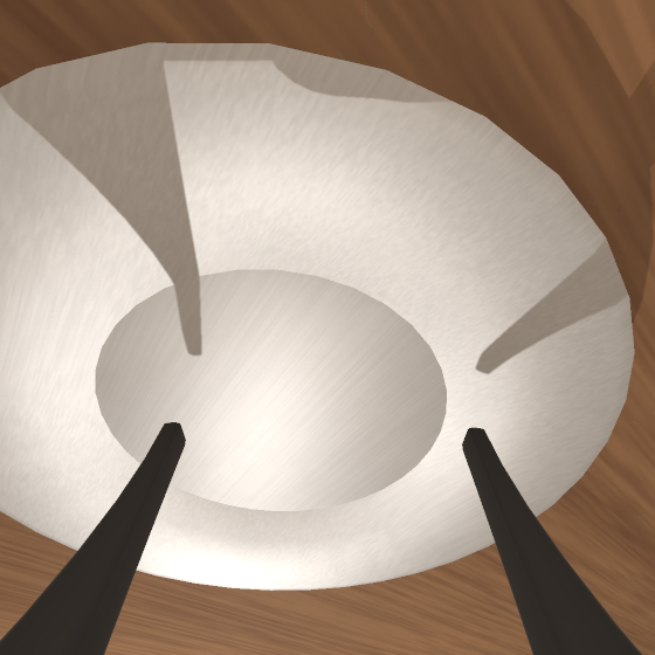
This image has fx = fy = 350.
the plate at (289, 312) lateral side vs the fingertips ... left
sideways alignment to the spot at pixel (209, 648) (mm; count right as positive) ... -100
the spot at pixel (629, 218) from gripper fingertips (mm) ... 101
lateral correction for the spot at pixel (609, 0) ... right
